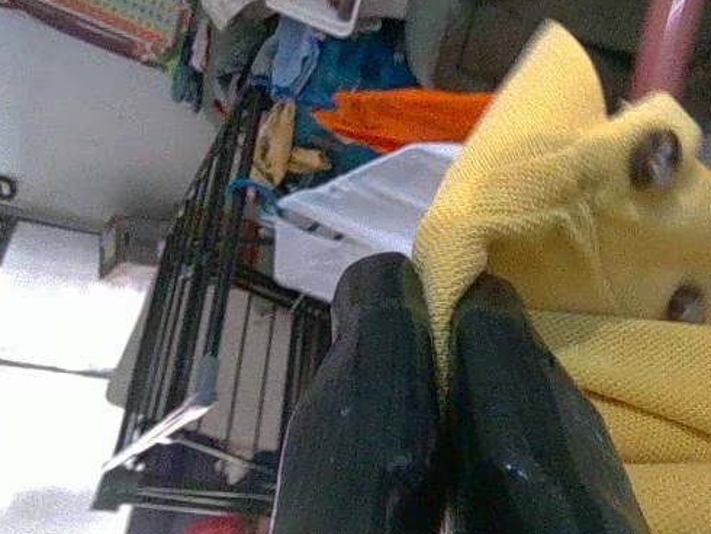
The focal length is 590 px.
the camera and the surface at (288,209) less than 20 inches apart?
No.
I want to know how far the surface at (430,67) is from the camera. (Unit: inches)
42.1
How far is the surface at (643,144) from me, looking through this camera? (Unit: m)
0.090
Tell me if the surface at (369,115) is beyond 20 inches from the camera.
Yes.
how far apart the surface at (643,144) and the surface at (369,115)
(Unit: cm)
75.8
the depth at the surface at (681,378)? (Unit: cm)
9.5
